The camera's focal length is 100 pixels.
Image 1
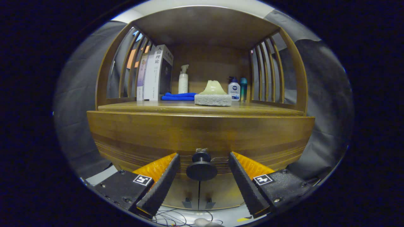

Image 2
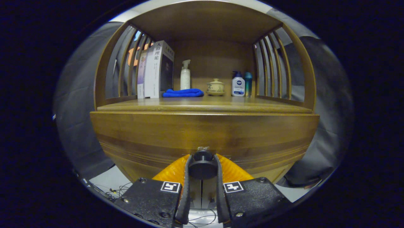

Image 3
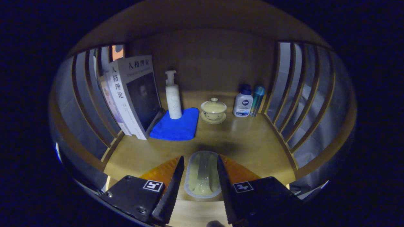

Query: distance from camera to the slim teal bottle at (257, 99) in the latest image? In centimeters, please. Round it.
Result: It's 33 cm away.
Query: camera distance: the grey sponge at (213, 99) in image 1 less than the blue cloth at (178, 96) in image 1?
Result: yes
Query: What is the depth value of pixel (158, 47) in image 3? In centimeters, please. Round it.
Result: Its depth is about 25 cm.
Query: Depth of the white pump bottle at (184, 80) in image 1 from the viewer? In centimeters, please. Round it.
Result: 43 cm or so.
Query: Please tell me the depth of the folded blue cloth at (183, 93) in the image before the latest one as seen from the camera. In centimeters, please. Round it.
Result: The camera is 34 cm from the folded blue cloth at (183, 93) in the image before the latest one.
